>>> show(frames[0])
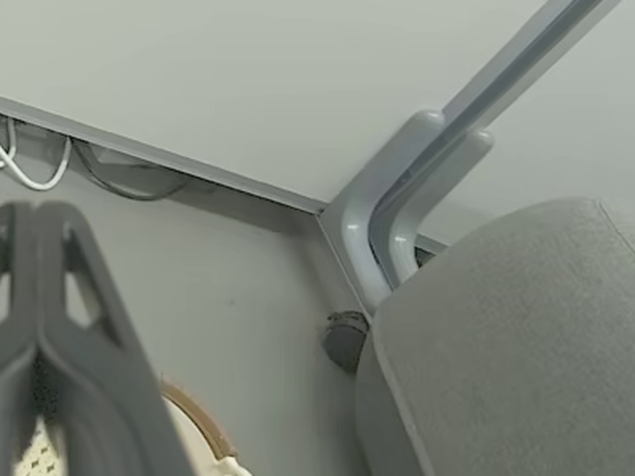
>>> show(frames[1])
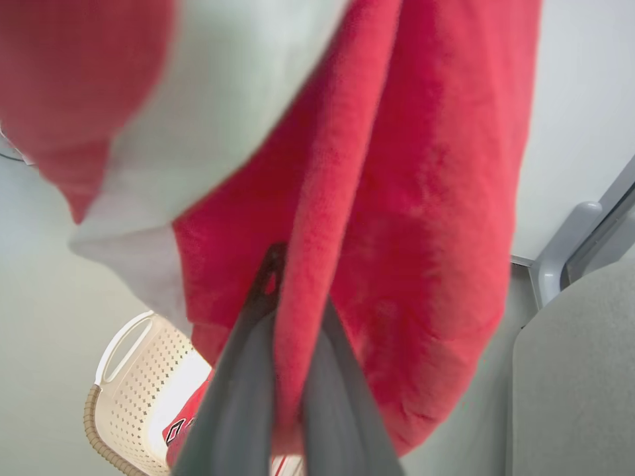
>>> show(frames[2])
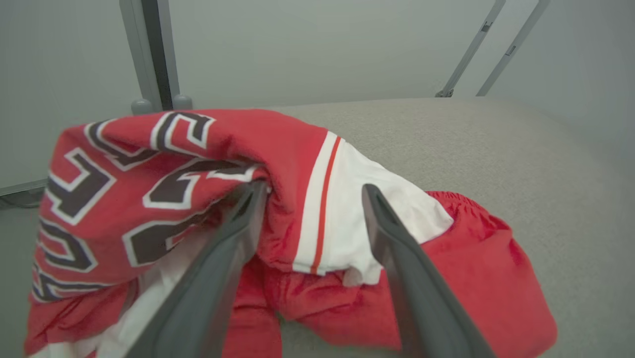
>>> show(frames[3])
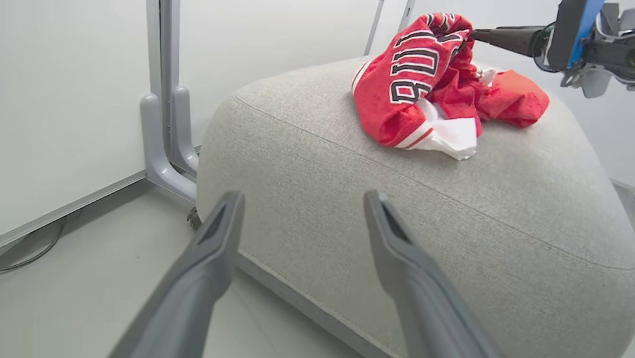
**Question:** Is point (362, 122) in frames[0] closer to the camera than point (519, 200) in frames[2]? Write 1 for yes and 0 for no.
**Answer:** 0

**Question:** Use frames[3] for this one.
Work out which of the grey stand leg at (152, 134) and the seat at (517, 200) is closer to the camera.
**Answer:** the seat

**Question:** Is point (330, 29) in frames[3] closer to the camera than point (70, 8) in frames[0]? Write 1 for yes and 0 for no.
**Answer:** 0

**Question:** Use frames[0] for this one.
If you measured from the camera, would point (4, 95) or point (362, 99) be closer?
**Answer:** point (4, 95)

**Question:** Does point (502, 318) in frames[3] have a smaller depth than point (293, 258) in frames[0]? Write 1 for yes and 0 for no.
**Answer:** 1

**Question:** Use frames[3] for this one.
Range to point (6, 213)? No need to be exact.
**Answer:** 45 cm

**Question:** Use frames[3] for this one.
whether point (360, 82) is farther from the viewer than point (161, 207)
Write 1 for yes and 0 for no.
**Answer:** 0

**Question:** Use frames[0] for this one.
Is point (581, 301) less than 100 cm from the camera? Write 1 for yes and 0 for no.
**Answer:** 1

